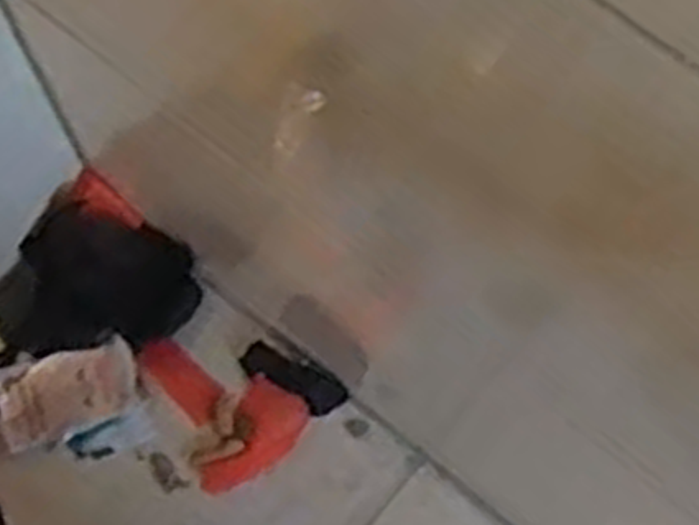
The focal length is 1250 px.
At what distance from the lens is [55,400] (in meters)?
0.825

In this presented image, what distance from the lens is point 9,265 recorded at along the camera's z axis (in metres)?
0.848

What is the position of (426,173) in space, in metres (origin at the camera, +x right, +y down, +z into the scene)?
(0.053, -0.061, 0.860)

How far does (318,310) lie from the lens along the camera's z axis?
0.862 m

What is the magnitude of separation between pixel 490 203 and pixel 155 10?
0.267m

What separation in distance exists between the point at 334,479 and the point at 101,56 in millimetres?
303

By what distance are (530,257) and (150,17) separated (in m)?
0.304

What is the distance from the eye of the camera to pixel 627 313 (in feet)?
2.757

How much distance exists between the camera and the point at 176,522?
81.0cm

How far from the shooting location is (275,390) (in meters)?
0.843

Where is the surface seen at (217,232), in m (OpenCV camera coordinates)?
(-0.087, -0.020, 0.850)

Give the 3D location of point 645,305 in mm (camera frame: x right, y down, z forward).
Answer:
(201, 29, 837)

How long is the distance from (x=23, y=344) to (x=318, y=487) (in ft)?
0.704

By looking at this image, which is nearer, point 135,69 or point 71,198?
point 135,69

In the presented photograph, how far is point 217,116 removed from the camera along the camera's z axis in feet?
2.758

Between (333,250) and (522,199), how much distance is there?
135 mm

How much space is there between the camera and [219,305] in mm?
852

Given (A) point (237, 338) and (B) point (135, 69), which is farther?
(A) point (237, 338)

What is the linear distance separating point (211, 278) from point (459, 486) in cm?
21.6

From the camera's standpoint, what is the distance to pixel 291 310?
859 mm
